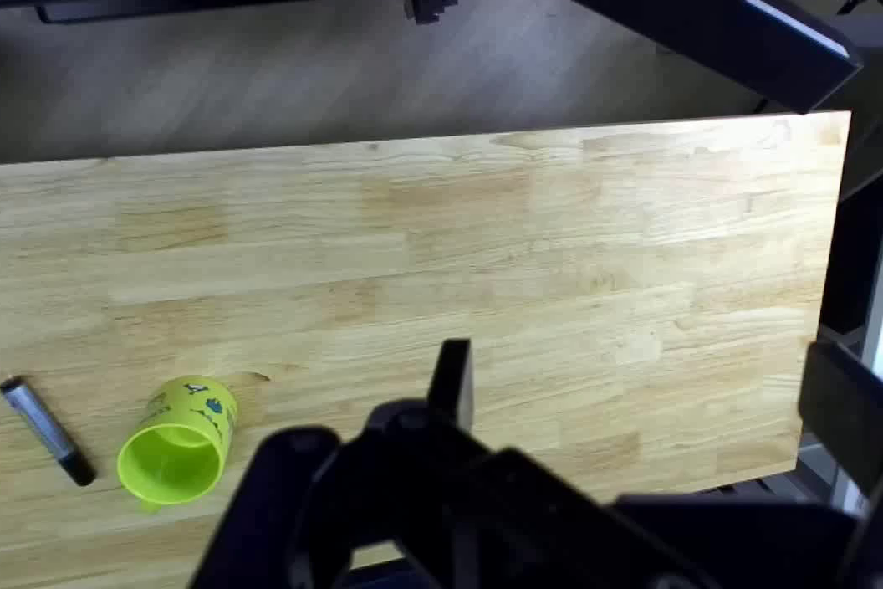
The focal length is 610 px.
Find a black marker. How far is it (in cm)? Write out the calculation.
Position in the image: (15, 389)
Edge pixels: (7, 379), (91, 481)
Size in the image = sqrt((91 - 7)^2 + (481 - 379)^2) = 132 px
Actual size: about 12.9 cm
Distance from the camera = focal length * actual size / size in the image = 610 * 12.9 / 132 = 59.6 cm
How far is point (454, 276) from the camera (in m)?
0.67
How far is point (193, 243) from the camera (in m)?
0.59
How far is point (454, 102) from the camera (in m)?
1.38
